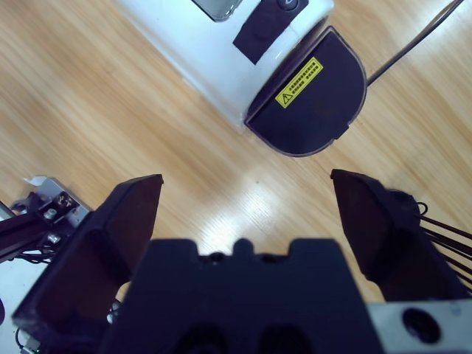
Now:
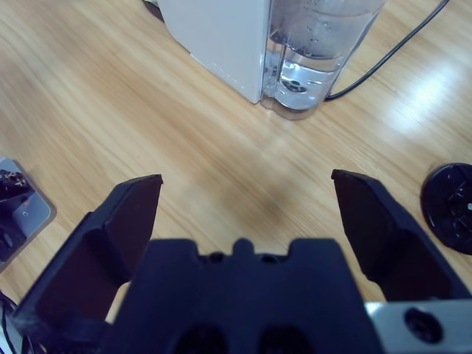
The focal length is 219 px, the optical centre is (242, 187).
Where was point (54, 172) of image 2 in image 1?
[88, 187]
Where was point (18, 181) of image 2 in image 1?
[67, 201]
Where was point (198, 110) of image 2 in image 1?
[193, 137]
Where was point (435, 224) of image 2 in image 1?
hidden
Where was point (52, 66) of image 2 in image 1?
[54, 85]
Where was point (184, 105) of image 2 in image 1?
[181, 132]
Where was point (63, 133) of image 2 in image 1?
[86, 155]
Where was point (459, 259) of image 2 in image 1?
hidden
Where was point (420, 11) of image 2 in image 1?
[415, 22]
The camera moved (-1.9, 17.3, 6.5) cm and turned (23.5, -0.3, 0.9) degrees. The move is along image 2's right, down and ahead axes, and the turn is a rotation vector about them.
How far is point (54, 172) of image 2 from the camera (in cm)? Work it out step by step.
In image 1: (88, 187)
Lens distortion: small
Without the rotation = (88, 187) rotated by (-23.5, 0.3, -0.9) degrees = (76, 285)
Disparity in y = 285 - 172 = 113 px
Pixels from centre = 285 - 187 = 98 px
Depth = (focal length * move down - pixels from centre * move ahead) / disparity = (219 * 17.3 - 98 * 6.5) / 113 = (3788.7 - 637) / 113 = 3151.7 / 113 = 27.9 cm
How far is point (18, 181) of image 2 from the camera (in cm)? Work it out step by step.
In image 1: (67, 201)
Lens distortion: too large to triangulate
Estimated depth ~ 24.8 cm
